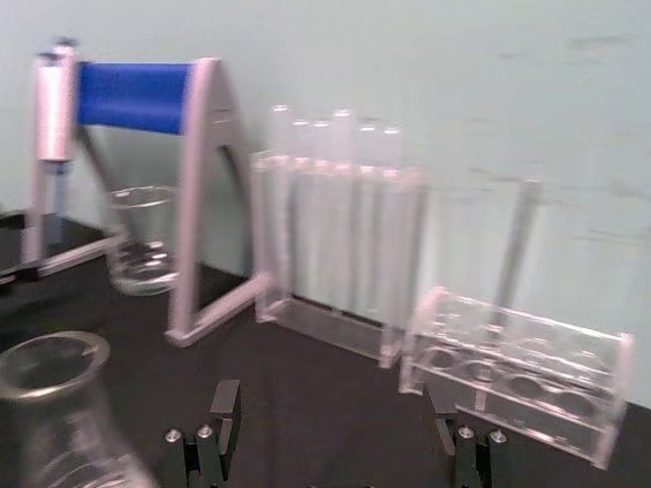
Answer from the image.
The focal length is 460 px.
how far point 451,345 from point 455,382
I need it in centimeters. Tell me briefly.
Point 455,382 lies at a distance from point 451,345 of about 5 cm.
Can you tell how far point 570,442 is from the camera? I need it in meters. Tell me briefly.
The range from the camera to point 570,442 is 0.34 m.
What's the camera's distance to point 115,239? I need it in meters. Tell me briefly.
The distance from the camera to point 115,239 is 0.52 m.
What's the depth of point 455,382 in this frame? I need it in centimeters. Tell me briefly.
The z-distance from the camera to point 455,382 is 40 cm.
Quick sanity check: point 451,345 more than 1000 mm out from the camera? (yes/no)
No
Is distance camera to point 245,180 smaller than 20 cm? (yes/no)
No
